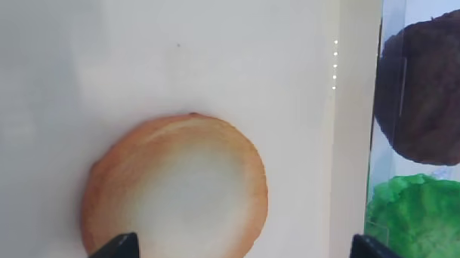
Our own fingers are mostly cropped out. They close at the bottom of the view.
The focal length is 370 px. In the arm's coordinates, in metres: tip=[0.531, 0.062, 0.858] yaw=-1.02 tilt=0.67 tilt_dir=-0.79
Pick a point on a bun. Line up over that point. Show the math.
Bun: pixel (182, 183)
Where the gripper would land: (161, 201)
Error right in the image ≈ 0.011 m
Error up in the image ≈ 0.006 m
Image right, in the arm's axes = (cos(yaw), sin(yaw)) = (cos(-1.02), sin(-1.02)) = (0.523, -0.852)
Image up, in the arm's axes = (-sin(yaw), cos(yaw)) = (0.852, 0.523)
Move = error right · image right + error up · image up = 0.011 · (0.523, -0.852) + 0.006 · (0.852, 0.523) = (0.011, -0.006) m
Target = tip + move = (0.531, 0.062) + (0.011, -0.006) = (0.542, 0.056) m
Distance to move = √(0.011² + (-0.006)²) = 0.013 m
Lined up to begin with (within 0.02 m)? 0.013 < 0.02, so yes
